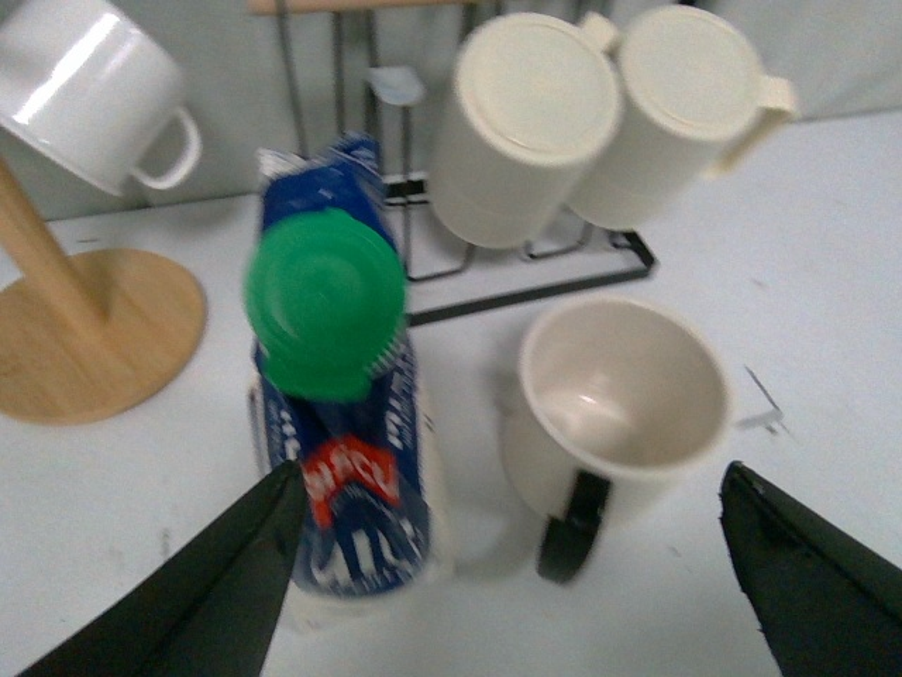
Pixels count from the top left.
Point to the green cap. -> <323, 303>
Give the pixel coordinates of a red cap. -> not in this picture
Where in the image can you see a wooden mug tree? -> <83, 330>
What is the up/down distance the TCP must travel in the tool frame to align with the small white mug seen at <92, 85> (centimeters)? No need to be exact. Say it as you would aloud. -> up five centimetres
